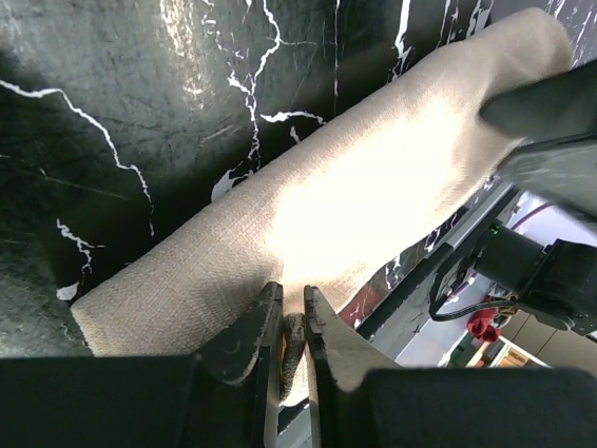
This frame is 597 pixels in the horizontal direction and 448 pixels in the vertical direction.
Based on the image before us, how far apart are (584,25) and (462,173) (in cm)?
30.3

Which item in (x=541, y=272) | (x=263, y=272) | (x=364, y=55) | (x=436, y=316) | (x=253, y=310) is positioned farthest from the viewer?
(x=436, y=316)

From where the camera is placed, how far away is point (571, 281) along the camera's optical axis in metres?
0.396

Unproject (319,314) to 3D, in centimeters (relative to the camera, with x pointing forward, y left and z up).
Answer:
(10.9, -0.6, -2.4)

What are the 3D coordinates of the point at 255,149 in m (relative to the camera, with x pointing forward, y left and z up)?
(0.141, 0.014, 0.025)

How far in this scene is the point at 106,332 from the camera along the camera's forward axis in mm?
110

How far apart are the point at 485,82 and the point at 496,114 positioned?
0.017m

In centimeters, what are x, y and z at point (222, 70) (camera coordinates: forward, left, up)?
(11.6, 2.1, 4.3)

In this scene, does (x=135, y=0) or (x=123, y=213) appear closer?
(x=135, y=0)

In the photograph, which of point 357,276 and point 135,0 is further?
point 357,276

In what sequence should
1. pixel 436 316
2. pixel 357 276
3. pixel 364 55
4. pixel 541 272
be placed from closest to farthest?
pixel 364 55 < pixel 357 276 < pixel 541 272 < pixel 436 316

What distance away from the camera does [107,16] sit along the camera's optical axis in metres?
0.088

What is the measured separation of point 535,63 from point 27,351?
0.253 metres

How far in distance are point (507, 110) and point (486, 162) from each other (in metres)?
0.029

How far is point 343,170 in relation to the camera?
15.2cm

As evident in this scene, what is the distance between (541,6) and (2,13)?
31.6 cm

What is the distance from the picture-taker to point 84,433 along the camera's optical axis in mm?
30

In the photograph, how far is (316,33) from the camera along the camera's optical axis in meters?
0.136

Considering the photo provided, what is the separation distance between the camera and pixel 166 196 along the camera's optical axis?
12.2cm

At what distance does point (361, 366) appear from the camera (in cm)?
7.4

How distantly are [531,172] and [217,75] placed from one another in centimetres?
12.7

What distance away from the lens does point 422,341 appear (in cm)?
55.6
